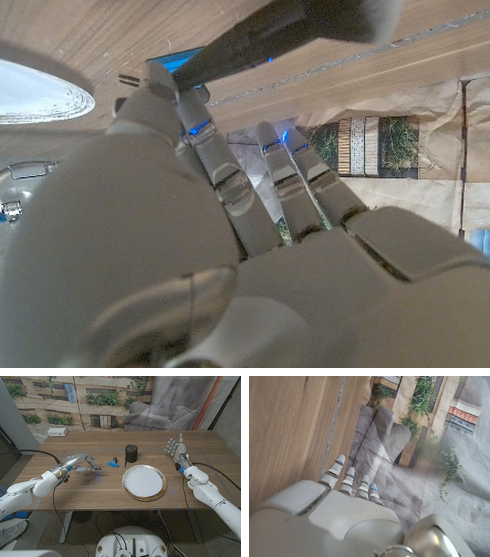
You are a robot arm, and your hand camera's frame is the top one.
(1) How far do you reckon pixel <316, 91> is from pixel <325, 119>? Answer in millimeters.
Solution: About 173 mm.
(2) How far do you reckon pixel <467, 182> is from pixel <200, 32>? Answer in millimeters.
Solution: About 508 mm.
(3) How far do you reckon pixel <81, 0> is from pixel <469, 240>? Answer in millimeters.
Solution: About 622 mm.
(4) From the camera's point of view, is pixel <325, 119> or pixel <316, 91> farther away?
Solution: Probably pixel <325, 119>.
